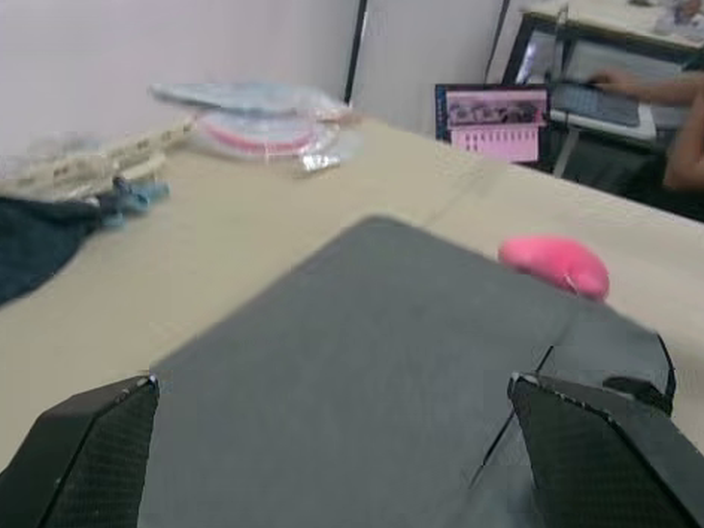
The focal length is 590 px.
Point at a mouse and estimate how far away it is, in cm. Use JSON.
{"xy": [558, 260], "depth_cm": 56.0}
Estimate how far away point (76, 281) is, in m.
0.497
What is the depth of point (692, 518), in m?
0.061
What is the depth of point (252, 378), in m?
0.380
